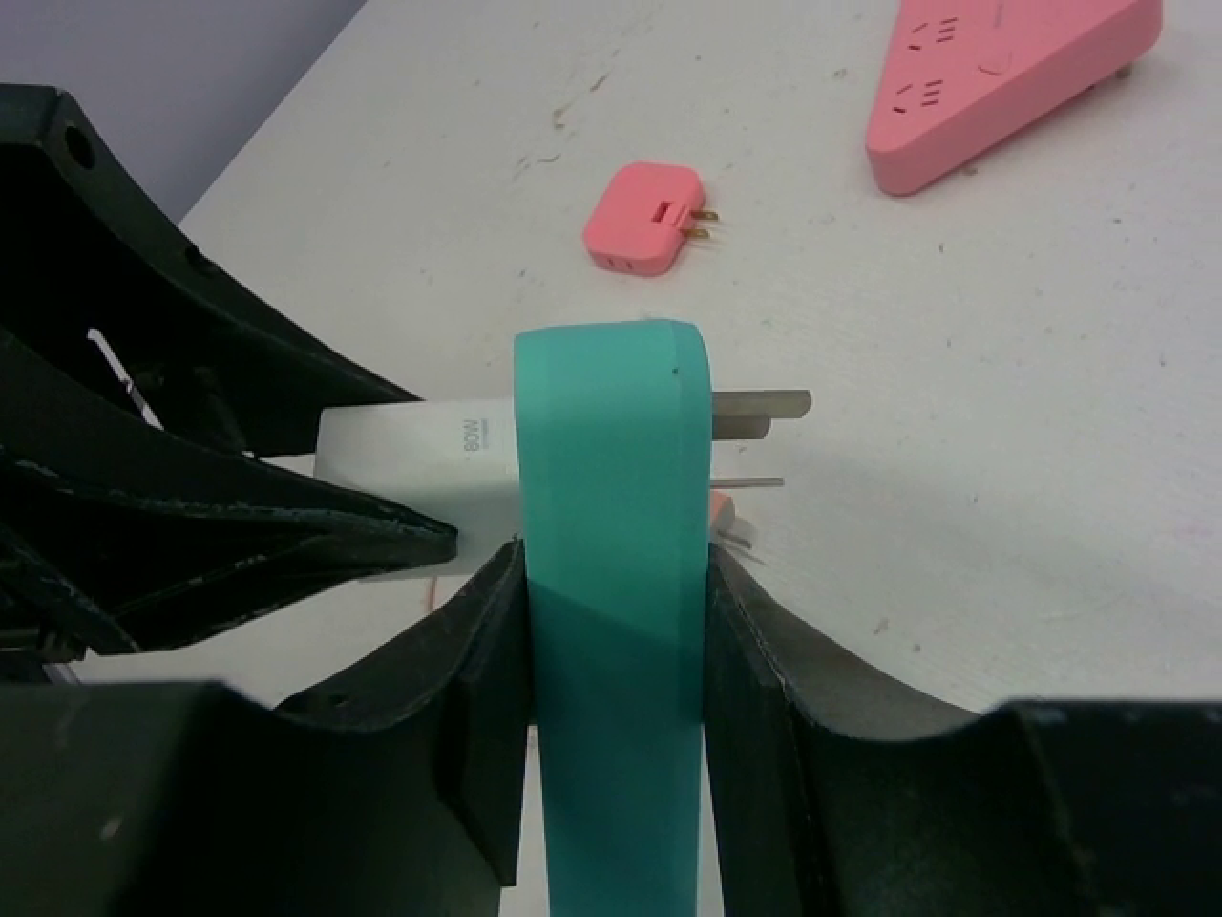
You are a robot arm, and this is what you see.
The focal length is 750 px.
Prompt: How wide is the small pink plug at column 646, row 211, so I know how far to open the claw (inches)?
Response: 2.9in

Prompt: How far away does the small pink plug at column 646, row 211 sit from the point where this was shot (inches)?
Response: 16.3in

